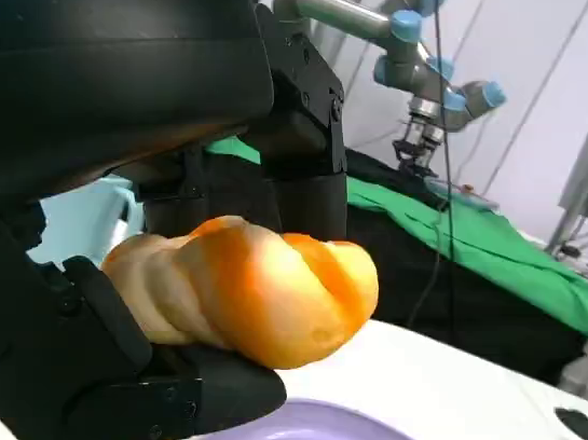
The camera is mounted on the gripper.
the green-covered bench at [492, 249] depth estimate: 748 mm.
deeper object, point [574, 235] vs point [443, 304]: Point [574, 235].
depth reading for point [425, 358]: 476 mm.
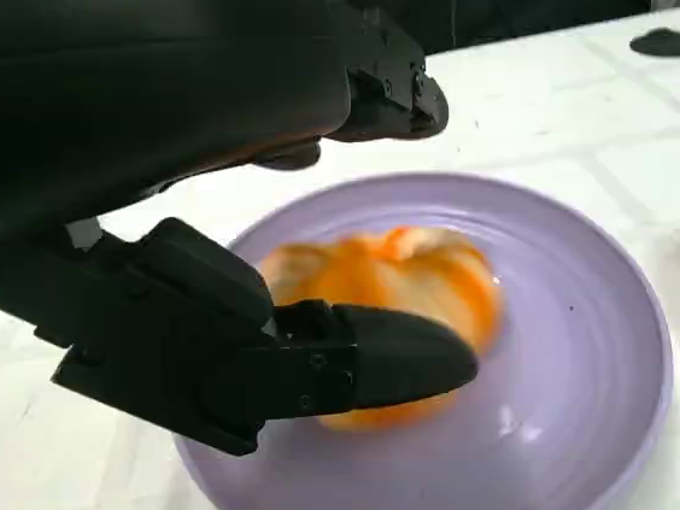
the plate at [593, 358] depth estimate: 188 mm.
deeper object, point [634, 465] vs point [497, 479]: Point [497, 479].
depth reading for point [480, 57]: 455 mm.
